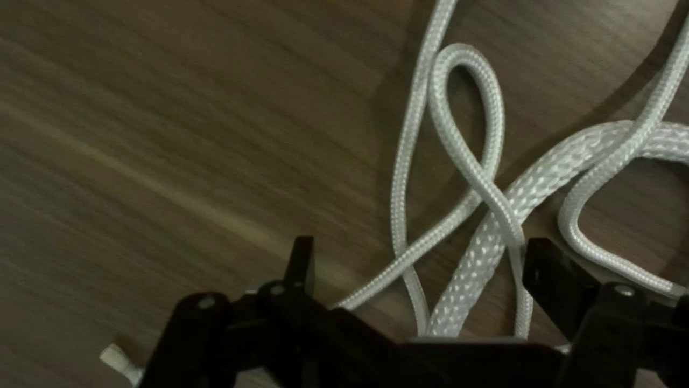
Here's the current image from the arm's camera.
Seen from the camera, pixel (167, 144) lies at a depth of 15.5 centimeters.
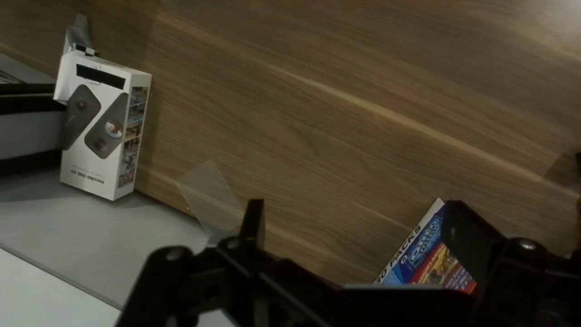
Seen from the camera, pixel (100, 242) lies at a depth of 53.4 centimeters.
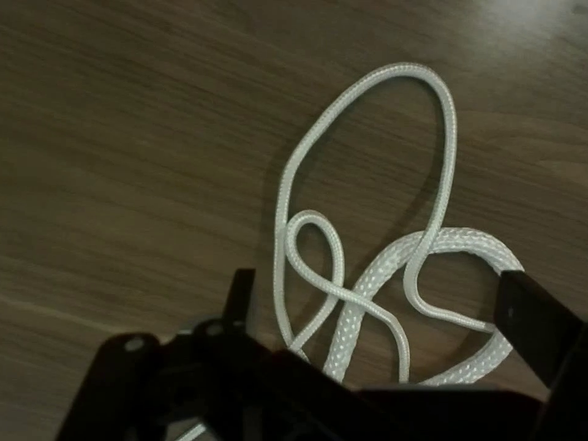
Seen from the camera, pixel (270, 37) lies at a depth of 21.2 centimeters.
